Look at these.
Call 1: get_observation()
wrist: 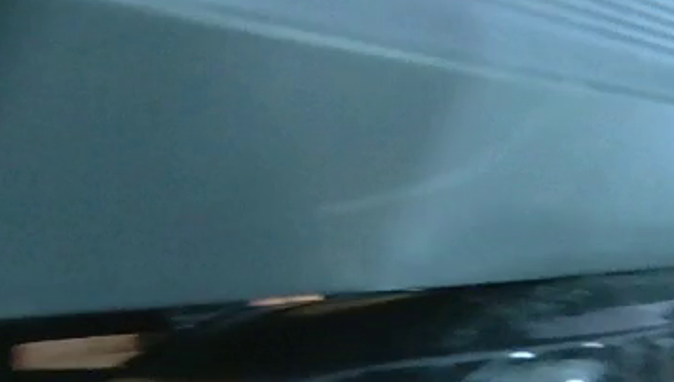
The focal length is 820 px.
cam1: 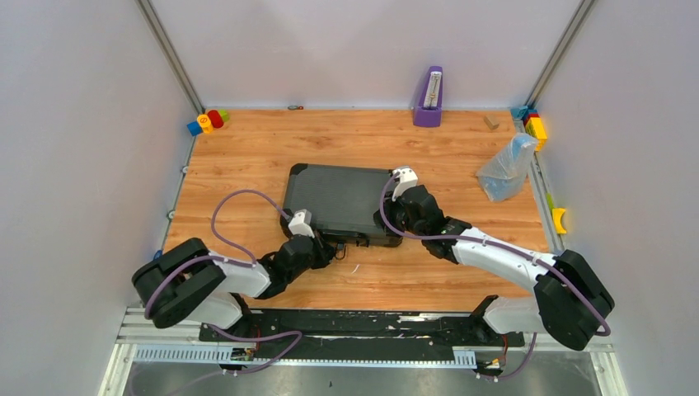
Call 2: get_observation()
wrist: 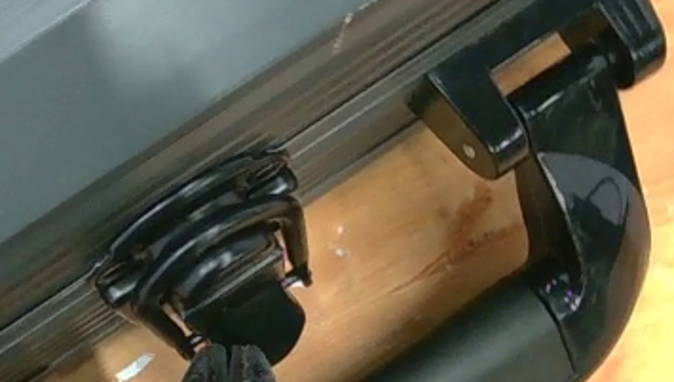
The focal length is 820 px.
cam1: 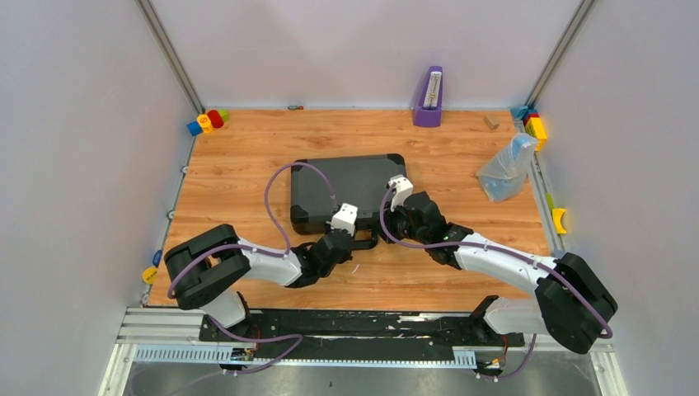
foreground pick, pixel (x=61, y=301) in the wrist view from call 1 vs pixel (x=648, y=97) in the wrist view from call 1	Pixel (x=61, y=301) in the wrist view from call 1
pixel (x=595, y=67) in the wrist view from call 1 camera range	0.070 m
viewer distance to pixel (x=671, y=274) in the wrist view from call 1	0.080 m
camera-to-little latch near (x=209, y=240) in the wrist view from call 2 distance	0.110 m
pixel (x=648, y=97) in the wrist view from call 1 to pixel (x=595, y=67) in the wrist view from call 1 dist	0.008 m
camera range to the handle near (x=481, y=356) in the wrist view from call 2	0.147 m
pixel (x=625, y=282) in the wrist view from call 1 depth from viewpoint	0.076 m
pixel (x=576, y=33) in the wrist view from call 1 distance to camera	0.068 m
